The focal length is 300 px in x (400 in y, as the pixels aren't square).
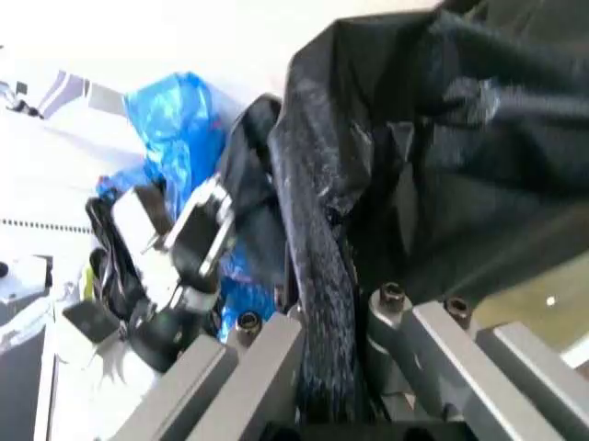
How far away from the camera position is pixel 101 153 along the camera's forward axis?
43.58 inches

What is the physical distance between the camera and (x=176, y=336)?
27.0 cm

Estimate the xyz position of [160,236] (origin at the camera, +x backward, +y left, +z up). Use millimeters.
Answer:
(-246, 107, -7)

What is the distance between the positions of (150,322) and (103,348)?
0.046m

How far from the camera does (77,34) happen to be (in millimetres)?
530

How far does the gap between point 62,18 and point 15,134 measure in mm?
688

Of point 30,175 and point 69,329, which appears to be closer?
point 69,329

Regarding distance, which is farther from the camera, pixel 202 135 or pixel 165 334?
pixel 202 135

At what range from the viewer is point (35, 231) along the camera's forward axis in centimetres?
100.8

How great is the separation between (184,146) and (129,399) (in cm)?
49.0

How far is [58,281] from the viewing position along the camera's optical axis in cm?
169.0

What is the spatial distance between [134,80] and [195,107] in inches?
5.17

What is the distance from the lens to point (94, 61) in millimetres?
579

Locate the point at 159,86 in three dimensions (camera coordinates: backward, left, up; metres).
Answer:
(-0.648, 0.286, 0.226)

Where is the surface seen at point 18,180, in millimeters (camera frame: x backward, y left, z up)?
(-954, 874, 108)

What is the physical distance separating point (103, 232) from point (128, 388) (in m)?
0.835

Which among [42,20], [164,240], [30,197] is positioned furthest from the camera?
[30,197]

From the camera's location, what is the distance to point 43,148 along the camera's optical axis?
1004 mm

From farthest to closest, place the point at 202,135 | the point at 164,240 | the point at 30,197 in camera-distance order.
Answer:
1. the point at 30,197
2. the point at 202,135
3. the point at 164,240

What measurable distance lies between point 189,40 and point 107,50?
154mm

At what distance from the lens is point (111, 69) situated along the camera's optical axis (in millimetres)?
603

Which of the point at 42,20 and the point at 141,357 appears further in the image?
the point at 42,20

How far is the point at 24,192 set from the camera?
0.963 metres
